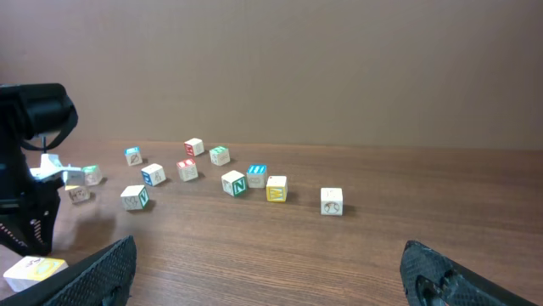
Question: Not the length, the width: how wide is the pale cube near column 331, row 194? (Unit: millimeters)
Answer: That'd be about 30 millimeters.

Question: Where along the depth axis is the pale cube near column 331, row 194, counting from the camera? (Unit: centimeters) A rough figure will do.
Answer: I'd estimate 40 centimeters.

